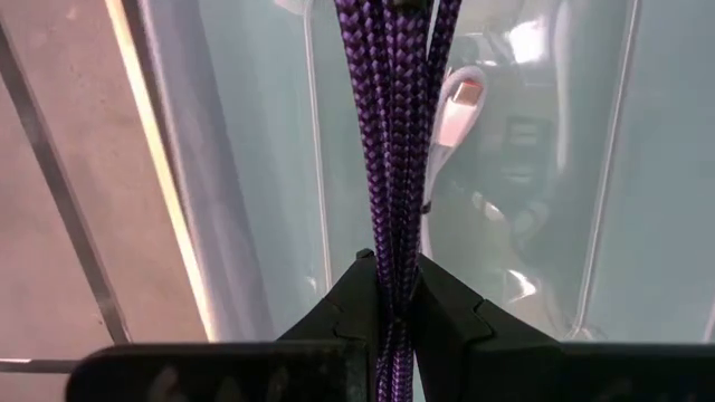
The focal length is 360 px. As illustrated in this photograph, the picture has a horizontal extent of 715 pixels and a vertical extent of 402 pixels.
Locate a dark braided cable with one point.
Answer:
[393, 133]

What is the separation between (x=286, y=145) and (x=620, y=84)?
0.446ft

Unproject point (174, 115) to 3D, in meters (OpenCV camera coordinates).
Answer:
(-0.085, -0.041, 0.164)

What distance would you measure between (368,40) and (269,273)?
0.146m

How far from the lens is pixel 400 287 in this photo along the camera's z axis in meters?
0.084

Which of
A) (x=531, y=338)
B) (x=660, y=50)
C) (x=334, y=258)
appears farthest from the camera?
(x=334, y=258)

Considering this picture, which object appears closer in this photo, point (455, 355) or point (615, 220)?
point (455, 355)

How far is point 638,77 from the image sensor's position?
134 millimetres

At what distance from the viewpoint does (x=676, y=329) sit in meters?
0.169

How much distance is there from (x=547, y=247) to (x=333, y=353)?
0.154 m

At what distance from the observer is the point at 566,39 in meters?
0.133

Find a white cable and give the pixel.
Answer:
(454, 112)

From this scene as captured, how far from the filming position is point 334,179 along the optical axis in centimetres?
16.6

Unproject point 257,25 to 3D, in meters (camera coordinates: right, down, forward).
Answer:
(-0.042, -0.073, 0.147)

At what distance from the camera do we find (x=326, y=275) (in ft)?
0.608

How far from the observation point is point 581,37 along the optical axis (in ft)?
0.432

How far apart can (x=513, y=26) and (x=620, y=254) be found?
4.30 inches

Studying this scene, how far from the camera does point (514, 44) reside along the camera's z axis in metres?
0.136

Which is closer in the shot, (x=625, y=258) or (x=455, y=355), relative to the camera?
(x=455, y=355)
